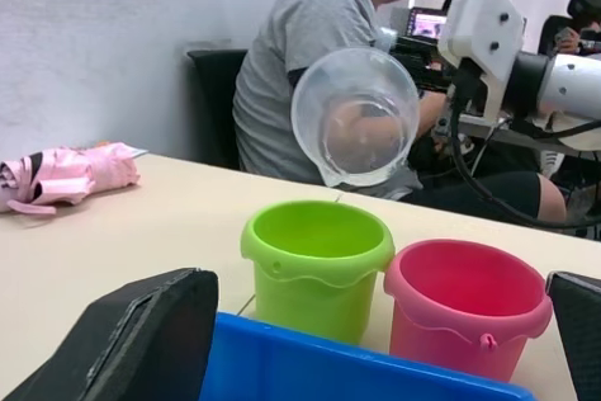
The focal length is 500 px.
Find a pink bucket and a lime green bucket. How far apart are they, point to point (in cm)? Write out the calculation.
Pink bucket: at (473, 296), depth ≈ 42.3 cm
Lime green bucket: at (301, 258), depth ≈ 36.8 cm
Difference in the image plane ≈ 14.2 cm
Depth difference = 42.3 − 36.8 = 5.5 cm
Straight-line distance = √(difference in the image plane² + depth difference²) = √(14.2² + 5.5²) = 15.2 cm
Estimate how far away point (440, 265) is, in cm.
41.5
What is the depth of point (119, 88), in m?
0.786
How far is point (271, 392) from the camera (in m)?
0.315
